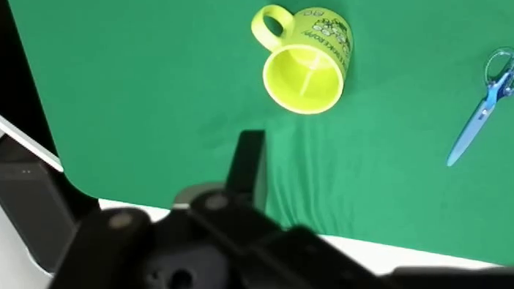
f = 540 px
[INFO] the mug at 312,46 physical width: 9.0 centimetres
